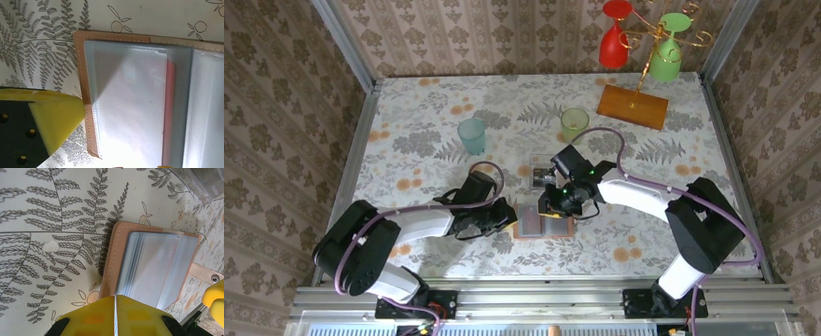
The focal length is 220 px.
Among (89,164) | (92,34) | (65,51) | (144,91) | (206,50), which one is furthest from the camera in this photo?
(89,164)

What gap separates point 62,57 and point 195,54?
0.364 feet

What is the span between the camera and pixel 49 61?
0.191 metres

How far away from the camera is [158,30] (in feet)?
0.384

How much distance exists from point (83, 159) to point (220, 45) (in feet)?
0.553

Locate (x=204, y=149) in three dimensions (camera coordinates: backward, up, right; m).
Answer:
(-0.109, -0.035, 0.050)

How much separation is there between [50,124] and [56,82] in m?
0.065

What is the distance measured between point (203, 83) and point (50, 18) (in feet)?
0.413

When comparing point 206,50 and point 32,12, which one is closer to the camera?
point 206,50

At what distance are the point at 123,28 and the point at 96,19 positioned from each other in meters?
0.022

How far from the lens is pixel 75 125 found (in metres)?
0.152

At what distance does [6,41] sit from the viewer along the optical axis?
0.739 ft

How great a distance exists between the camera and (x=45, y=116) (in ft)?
0.442

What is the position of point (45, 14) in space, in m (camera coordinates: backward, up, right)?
(-0.173, 0.053, -0.050)

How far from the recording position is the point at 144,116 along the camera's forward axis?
128mm

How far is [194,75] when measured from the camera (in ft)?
0.330

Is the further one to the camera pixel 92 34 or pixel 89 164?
pixel 89 164

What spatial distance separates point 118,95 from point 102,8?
5.5 centimetres

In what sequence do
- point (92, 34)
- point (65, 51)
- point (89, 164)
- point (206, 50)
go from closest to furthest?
point (206, 50) < point (92, 34) < point (65, 51) < point (89, 164)

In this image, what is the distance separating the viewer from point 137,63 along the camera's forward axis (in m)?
0.118

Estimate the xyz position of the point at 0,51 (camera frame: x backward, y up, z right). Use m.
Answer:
(-0.241, 0.033, -0.116)

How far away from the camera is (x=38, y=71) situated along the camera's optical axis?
20.7 cm

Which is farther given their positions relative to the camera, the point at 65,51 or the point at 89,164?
the point at 89,164
